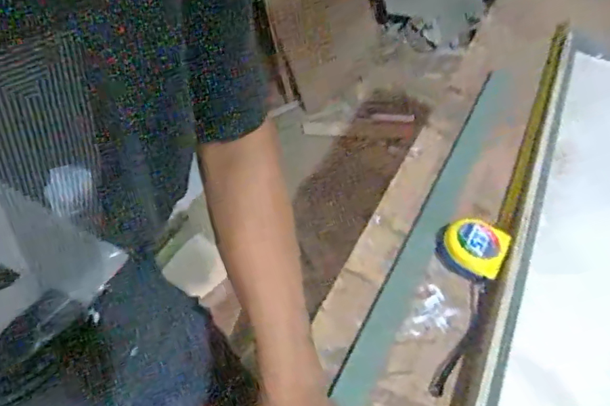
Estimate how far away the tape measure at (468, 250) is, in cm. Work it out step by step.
Opposite edges: (438, 231), (504, 264)
Physical span ≈ 8.4 cm
Apparent span = √((504 - 438)² + (264 - 231)²) = 74 px
Focal length ≈ 490 px
Depth = focal length · physical span / apparent span = 490 · 8.4 / 74 = 55.6 cm
